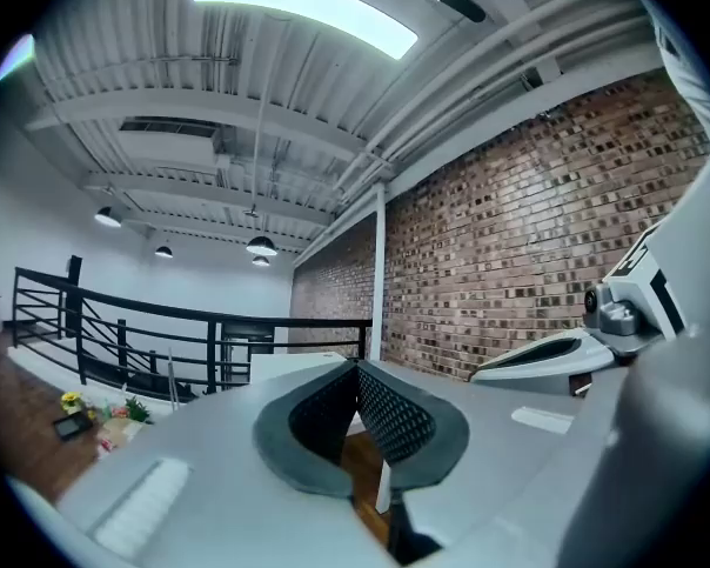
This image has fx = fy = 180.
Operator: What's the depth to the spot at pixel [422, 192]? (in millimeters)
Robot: 1534 mm
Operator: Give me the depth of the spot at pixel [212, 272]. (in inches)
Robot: 195.7 in
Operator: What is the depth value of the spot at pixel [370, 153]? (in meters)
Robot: 1.474 m
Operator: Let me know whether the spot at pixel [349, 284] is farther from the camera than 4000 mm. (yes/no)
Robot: no
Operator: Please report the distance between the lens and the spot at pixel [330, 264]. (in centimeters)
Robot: 341.9 cm
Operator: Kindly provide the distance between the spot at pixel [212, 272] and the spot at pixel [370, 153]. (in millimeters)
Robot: 6088 mm
